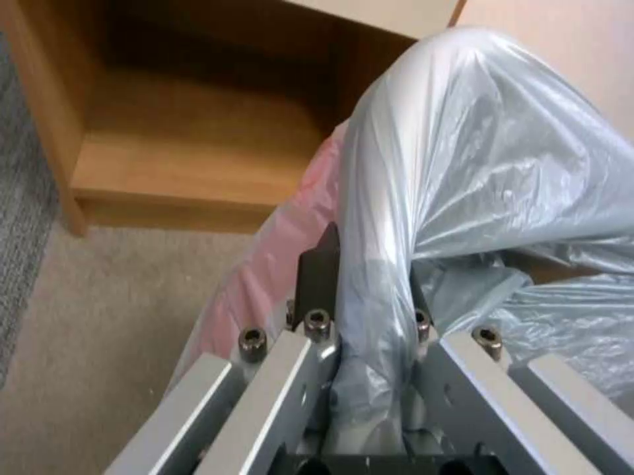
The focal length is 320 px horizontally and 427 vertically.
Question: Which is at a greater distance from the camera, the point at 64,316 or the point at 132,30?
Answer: The point at 132,30 is the more distant one.

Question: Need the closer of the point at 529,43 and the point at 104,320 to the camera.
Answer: I'd say the point at 104,320.

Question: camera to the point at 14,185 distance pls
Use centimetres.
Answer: Close to 41.4 cm.

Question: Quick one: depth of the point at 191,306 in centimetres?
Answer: Estimated at 41.2 cm.

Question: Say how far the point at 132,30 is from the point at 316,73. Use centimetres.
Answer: Roughly 32.1 cm in a straight line.

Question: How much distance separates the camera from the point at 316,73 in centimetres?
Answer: It's 64.0 cm away.

